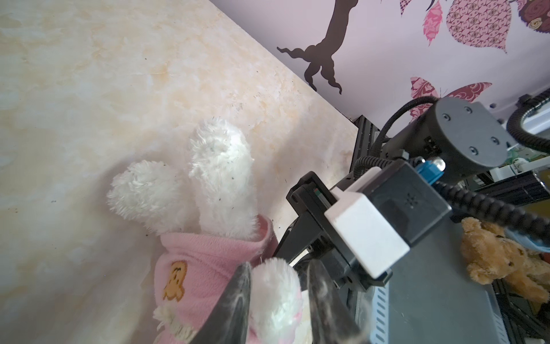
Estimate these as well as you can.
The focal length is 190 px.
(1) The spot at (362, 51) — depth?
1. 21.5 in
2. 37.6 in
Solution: 1.
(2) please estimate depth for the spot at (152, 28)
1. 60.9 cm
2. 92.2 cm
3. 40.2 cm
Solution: 3.
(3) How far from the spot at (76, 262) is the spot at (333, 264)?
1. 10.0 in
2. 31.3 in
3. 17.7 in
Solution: 1.
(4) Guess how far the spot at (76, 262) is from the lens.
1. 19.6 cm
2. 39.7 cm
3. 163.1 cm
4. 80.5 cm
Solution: 1.
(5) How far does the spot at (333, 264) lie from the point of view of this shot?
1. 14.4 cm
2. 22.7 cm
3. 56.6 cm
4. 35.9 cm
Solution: 1.
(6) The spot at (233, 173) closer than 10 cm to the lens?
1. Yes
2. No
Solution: 2.
